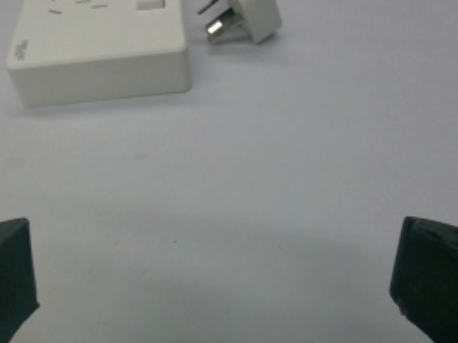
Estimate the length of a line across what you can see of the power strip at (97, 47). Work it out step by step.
Actual size: about 8.4 cm
Edge pixels: (10, 55), (184, 40)
Size in the image = sqrt((184 - 10)^2 + (55 - 40)^2) = 175 px
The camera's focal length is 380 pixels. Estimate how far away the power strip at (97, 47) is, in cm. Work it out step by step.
Distance from the camera = focal length * actual size / size in the image = 380 * 8.4 / 175 = 18.2 cm
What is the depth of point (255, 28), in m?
0.193
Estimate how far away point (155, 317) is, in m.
0.129
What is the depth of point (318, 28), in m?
0.212
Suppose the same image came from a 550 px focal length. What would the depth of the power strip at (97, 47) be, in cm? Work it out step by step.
Distance from the camera = focal length * actual size / size in the image = 550 * 8.4 / 175 = 26.4 cm
